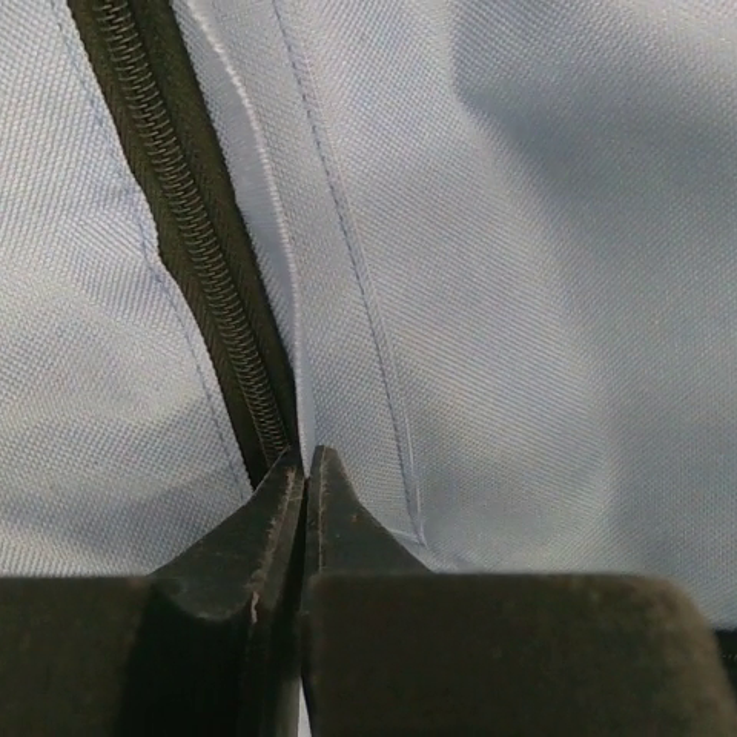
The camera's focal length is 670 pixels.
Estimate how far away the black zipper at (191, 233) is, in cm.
13.9
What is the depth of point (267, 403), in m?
0.150
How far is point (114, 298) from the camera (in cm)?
14.1
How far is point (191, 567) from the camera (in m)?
0.082
